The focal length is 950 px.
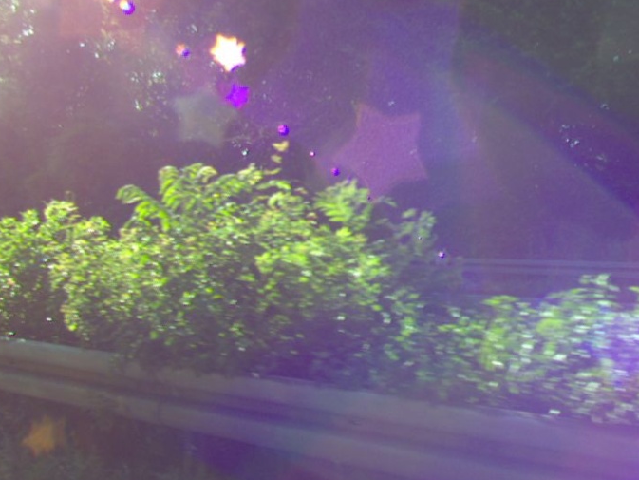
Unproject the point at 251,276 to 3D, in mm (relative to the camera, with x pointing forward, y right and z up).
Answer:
(4974, -347, -182)

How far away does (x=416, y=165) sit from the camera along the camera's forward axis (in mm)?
24558

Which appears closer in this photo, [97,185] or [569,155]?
[569,155]

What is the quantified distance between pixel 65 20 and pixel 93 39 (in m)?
1.86

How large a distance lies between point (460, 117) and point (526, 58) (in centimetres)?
199

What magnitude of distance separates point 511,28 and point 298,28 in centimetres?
573

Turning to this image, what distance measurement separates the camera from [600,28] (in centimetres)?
2082

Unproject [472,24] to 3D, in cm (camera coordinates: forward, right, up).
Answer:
(2144, 352, 482)

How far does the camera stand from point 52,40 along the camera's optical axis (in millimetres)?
40148

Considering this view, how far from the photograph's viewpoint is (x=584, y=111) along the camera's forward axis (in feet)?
70.0

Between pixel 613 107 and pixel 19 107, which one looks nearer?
pixel 613 107

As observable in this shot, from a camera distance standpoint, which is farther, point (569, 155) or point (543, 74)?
point (569, 155)

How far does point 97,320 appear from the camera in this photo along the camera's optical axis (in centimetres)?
1235

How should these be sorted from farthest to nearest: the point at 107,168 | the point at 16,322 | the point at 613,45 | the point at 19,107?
the point at 19,107 > the point at 107,168 > the point at 613,45 > the point at 16,322

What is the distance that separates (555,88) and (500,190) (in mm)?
3121

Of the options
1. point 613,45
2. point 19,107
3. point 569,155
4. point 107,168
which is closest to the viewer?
point 613,45

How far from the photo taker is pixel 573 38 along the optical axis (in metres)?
20.6

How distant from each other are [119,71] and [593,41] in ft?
103

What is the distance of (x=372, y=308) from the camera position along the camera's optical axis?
16.8 ft

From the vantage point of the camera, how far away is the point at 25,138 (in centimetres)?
4349

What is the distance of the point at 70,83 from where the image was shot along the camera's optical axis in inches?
1578

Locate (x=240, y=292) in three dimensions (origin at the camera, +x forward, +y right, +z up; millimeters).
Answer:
(4924, -399, -258)

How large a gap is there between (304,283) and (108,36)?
129 feet
